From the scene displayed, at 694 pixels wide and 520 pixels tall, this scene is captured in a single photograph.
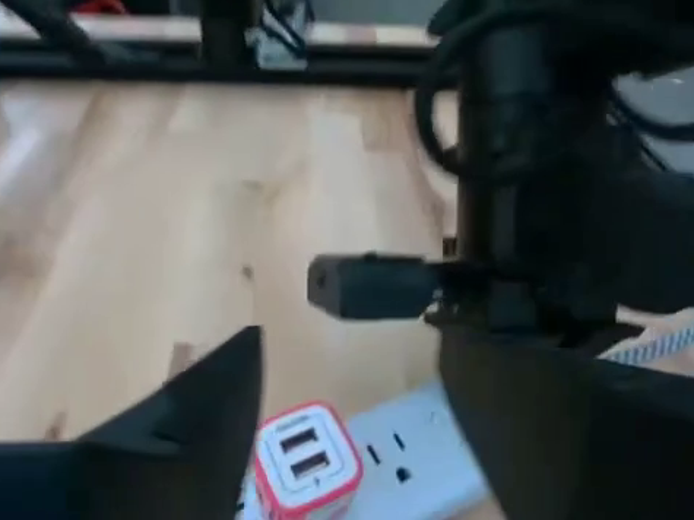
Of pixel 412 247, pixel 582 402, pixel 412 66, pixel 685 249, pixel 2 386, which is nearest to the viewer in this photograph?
pixel 582 402

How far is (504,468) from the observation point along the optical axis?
8.0 centimetres

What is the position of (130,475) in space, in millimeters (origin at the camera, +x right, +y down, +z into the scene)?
(-19, 19, 40)

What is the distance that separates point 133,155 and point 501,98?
0.321m

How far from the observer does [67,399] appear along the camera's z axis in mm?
235

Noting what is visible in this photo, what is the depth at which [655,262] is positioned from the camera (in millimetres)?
144

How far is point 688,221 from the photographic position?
0.138m

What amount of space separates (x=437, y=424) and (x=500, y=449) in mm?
135

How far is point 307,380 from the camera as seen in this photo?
26.0cm

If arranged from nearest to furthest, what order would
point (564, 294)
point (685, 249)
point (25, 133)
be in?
point (685, 249), point (564, 294), point (25, 133)

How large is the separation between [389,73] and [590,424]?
0.494 meters

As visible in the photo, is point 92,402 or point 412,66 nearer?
point 92,402

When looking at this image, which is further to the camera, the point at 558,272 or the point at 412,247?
the point at 412,247

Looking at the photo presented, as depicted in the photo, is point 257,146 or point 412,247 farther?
point 257,146

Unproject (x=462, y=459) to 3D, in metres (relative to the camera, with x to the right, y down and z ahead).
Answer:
(0.048, 0.084, 0.203)

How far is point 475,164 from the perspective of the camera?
0.187 m

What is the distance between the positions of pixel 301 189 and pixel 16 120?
0.936ft

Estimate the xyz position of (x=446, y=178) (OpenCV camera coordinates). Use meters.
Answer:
(0.082, -0.068, 0.406)

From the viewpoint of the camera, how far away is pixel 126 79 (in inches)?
18.96

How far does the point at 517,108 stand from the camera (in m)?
0.177

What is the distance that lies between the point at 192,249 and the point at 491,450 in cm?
27.5

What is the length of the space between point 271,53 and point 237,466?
0.499 meters

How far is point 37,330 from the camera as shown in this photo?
10.32 inches
